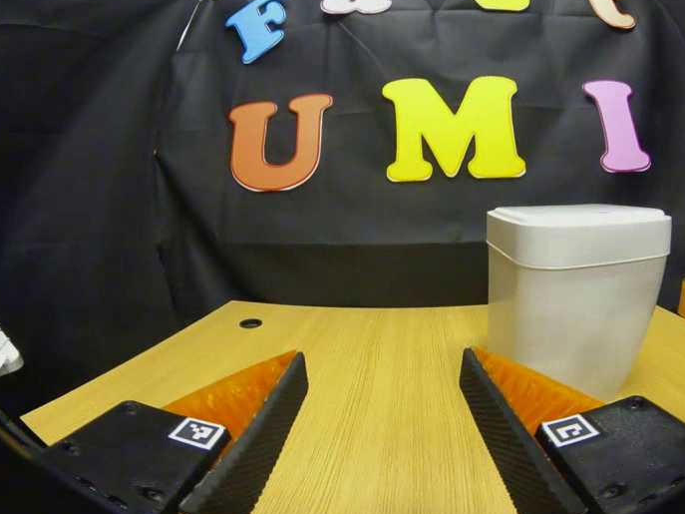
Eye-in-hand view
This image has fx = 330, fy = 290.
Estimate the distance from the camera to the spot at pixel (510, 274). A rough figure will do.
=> 11 in
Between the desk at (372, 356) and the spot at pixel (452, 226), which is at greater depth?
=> the spot at pixel (452, 226)
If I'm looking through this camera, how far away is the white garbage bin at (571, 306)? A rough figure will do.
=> 10 in
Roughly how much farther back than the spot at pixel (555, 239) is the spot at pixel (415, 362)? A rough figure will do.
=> 10 in
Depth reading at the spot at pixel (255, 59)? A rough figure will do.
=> 28 in
